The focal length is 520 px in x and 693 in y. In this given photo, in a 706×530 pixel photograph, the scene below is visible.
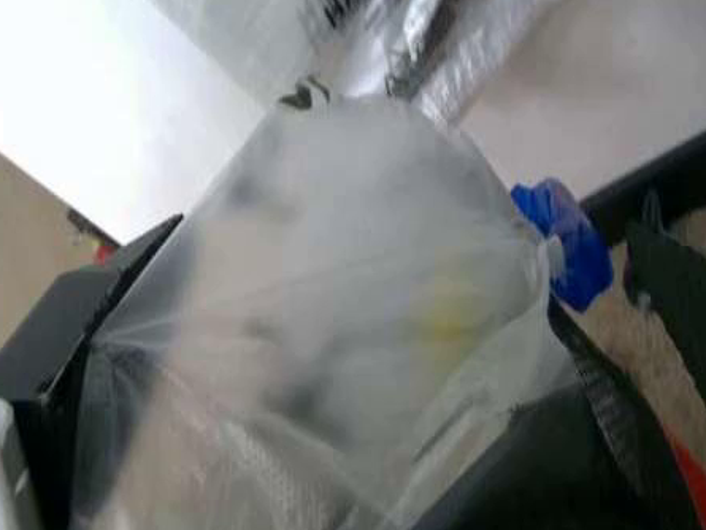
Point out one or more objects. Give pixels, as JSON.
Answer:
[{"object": "blue handle", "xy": [567, 246]}]

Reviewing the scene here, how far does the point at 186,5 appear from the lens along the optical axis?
1.160 ft

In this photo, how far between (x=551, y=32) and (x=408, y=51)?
0.105 metres

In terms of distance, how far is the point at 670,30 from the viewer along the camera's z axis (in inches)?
13.34

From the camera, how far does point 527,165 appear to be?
45.9 cm

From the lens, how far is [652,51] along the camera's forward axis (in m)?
0.352

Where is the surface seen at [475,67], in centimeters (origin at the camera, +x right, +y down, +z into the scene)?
(8.8, -10.6, 36.1)

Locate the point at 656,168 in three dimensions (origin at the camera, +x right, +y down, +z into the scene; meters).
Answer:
(0.245, -0.058, 0.409)

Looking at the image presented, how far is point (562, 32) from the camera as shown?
364 millimetres

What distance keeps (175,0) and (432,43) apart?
7.19 inches

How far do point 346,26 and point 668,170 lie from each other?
269 millimetres

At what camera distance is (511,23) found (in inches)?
13.38

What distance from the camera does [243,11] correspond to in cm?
35.7

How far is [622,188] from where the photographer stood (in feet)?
1.413

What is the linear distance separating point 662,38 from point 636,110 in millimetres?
51
